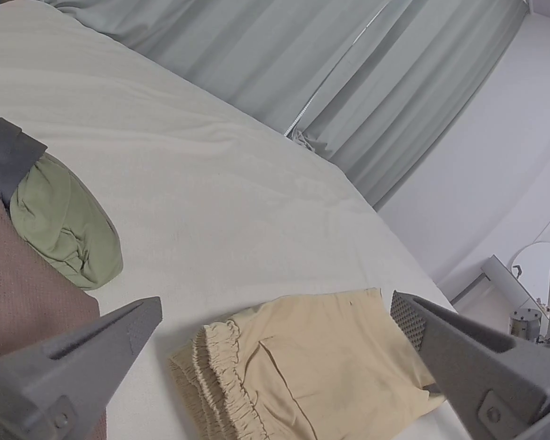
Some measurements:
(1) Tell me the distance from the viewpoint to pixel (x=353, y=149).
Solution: 169.0 cm.
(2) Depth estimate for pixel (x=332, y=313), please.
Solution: 38.6 cm.
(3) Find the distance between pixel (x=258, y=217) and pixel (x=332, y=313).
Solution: 22.8 cm.
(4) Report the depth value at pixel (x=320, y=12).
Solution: 88.8 cm.
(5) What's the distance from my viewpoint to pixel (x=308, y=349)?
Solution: 29.6 cm.
